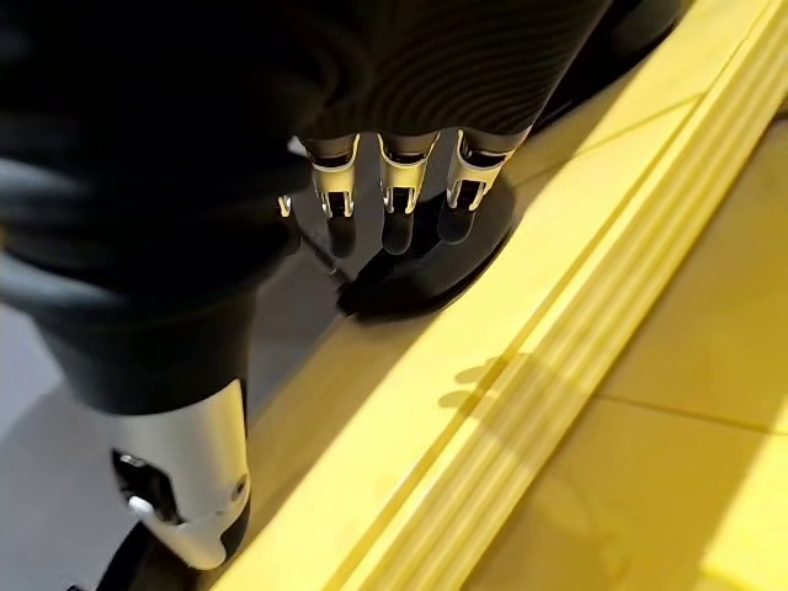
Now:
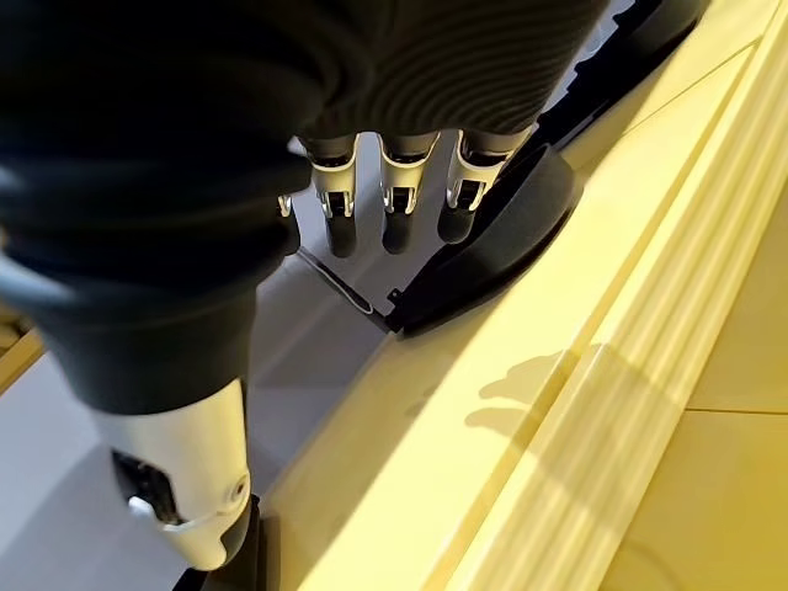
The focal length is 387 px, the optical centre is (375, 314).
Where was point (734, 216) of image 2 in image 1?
[634, 276]
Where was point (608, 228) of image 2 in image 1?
[534, 269]
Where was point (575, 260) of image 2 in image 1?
[503, 293]
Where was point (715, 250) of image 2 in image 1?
[611, 307]
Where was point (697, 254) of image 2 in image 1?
[594, 311]
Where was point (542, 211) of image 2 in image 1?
[485, 236]
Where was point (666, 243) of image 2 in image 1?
[569, 303]
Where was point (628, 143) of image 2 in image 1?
[574, 168]
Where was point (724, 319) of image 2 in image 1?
[607, 365]
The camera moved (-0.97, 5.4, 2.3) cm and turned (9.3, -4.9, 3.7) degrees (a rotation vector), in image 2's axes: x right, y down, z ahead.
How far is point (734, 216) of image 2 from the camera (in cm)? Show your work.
Match in image 1: (634, 276)
Lens distortion: small
With the camera's turn undone = (634, 276) rotated by (-9.3, 4.9, -3.7) degrees = (682, 320)
Parallax in y = 320 - 216 = 104 px
Pixels from centre = 320 - 314 = 6 px
Depth = (focal length * move down - pixels from centre * move ahead) / parallax = (387 * 5.4 - 6 * 2.3) / 104 = (2089.8 - 13.8) / 104 = 2076 / 104 = 20.0 cm
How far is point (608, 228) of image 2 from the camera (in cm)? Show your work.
Match in image 1: (534, 269)
Lens distortion: small
With the camera's turn undone = (534, 269) rotated by (-9.3, 4.9, -3.7) degrees = (571, 320)
Parallax in y = 320 - 228 = 92 px
Pixels from centre = 320 - 314 = 6 px
Depth = (focal length * move down - pixels from centre * move ahead) / parallax = (387 * 5.4 - 6 * 2.3) / 92 = (2089.8 - 13.8) / 92 = 2076 / 92 = 22.6 cm
